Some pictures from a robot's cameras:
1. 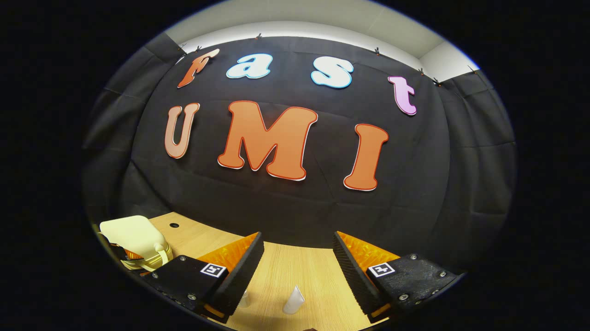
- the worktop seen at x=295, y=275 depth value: 39.6cm
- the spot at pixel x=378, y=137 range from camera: 51.1cm
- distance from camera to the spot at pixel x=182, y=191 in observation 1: 54.9cm
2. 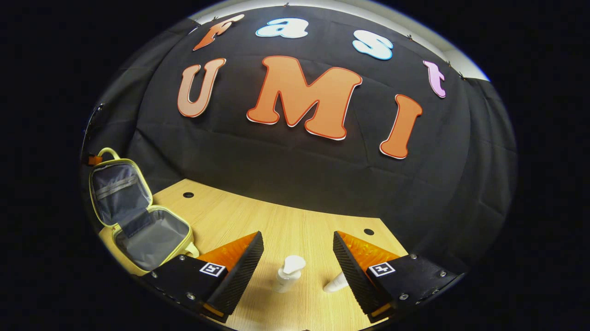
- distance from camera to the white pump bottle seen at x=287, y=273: 16.9cm
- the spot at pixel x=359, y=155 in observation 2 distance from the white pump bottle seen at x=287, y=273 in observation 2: 48.0cm
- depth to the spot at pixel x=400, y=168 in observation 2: 51.6cm
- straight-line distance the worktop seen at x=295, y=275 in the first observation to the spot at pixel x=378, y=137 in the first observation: 67.8cm
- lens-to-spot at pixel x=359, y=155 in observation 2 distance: 50.5cm
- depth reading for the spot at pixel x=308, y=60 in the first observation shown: 47.5cm
